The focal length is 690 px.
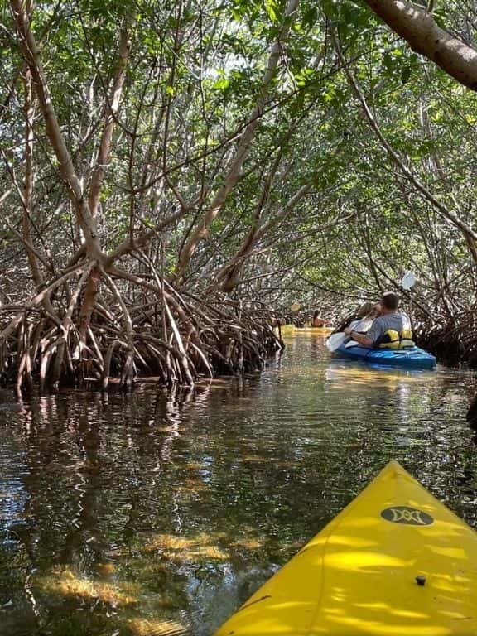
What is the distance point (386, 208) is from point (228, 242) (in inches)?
140

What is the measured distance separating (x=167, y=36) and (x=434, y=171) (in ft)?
19.5

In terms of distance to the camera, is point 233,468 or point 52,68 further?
point 52,68

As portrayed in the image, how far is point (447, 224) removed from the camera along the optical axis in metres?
11.0

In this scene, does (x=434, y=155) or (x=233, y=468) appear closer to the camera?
(x=233, y=468)

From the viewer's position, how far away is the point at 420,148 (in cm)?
706

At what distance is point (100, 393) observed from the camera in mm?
6363

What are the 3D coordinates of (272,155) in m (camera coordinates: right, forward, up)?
(0.46, 9.31, 2.20)

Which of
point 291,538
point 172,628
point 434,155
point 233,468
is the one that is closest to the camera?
point 172,628

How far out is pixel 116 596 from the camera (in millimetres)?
2320

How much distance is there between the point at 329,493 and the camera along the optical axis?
3.43 m

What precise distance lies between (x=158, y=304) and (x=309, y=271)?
60.9 feet

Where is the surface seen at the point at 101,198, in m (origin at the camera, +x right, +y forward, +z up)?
(-1.83, 9.22, 1.60)

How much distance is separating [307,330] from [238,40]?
18.3m

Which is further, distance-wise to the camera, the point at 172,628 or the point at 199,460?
the point at 199,460

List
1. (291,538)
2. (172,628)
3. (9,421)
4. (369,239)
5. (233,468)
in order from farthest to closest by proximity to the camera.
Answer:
(369,239) → (9,421) → (233,468) → (291,538) → (172,628)

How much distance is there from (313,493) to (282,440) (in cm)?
125

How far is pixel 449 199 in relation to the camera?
10.6 meters

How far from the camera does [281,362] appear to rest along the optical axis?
1110cm

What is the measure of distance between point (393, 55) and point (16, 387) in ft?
14.4

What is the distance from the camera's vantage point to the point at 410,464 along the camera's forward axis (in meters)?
4.02

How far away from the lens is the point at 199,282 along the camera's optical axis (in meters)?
12.7

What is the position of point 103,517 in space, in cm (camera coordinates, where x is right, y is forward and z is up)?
(-60, 305, -88)
